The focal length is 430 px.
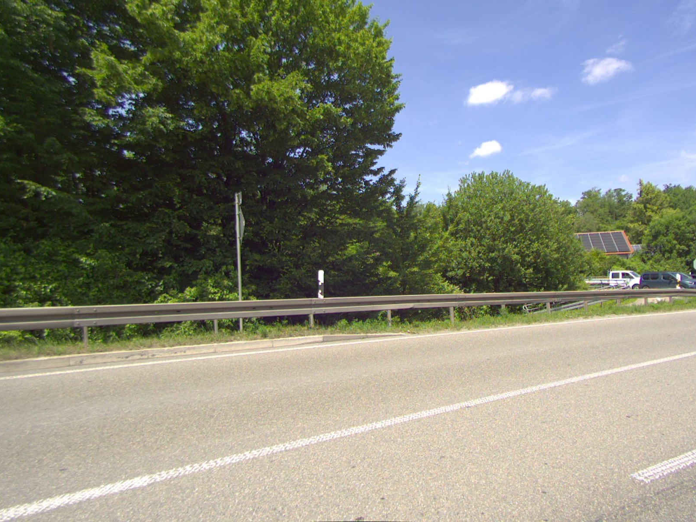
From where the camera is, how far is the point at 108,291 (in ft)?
30.6

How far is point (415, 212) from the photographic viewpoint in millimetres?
14595

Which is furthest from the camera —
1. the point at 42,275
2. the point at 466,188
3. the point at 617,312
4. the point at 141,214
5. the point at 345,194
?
the point at 466,188

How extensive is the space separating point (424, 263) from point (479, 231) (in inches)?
380

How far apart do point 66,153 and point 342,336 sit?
6383 millimetres

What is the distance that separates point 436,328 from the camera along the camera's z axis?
9.69 meters

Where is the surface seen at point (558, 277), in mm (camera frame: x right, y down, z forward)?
(12347, 931, 24645)

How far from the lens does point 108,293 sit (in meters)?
9.29

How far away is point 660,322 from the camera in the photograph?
35.7 ft

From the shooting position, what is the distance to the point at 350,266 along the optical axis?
12479 mm

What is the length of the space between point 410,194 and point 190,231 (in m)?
7.33

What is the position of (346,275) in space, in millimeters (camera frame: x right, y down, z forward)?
(-47, 406, 12457)

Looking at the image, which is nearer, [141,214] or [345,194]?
[141,214]

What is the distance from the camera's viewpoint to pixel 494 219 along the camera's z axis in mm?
22091

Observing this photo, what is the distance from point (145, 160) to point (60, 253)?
360 centimetres

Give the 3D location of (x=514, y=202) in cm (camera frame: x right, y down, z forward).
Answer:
(922, -313, 2333)

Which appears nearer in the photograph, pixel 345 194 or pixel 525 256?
pixel 345 194

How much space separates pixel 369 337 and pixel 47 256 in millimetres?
6926

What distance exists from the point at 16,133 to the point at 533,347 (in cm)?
1019

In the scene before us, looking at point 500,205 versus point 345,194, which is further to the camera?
point 500,205

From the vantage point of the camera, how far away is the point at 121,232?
948cm

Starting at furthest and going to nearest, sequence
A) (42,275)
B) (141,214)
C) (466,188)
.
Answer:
(466,188) > (141,214) > (42,275)

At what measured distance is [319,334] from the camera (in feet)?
27.0
